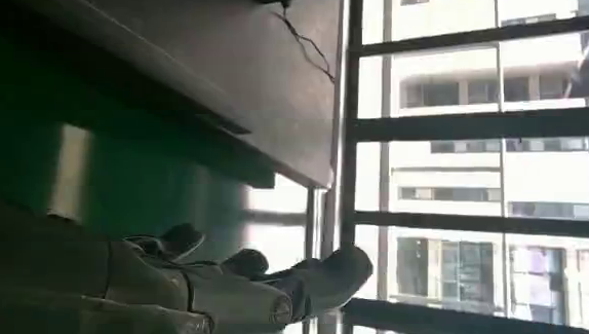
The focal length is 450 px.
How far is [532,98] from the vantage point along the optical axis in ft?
8.77

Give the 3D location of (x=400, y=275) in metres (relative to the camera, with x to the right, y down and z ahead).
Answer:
(0.625, 0.647, 2.752)

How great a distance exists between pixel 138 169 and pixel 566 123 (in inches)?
106.90

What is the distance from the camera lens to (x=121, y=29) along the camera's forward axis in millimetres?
292

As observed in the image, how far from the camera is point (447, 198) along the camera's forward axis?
275.2 cm

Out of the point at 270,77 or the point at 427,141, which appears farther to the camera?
the point at 427,141

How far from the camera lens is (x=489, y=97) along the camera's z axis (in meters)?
2.77

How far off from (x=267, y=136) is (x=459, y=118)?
2467mm

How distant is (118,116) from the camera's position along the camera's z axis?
36.7 cm

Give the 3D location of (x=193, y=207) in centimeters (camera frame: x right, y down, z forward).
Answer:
(-11.1, 4.4, 48.0)

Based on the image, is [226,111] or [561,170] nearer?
[226,111]

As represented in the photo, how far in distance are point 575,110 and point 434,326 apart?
4.620ft

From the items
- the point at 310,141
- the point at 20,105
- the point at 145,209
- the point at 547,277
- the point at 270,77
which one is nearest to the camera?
the point at 20,105

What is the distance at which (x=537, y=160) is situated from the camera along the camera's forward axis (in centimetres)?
260.8

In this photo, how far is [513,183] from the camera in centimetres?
263.3

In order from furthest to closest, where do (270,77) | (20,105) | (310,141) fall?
1. (310,141)
2. (270,77)
3. (20,105)

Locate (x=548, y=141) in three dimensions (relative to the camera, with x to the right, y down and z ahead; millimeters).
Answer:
(1412, -147, 2608)

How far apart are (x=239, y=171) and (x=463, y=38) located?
106.20 inches

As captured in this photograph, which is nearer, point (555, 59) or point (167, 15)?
point (167, 15)

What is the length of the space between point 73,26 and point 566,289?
273.8 cm

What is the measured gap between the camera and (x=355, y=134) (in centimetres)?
301.0

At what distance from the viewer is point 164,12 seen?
0.33 meters

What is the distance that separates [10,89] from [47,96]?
0.094 ft
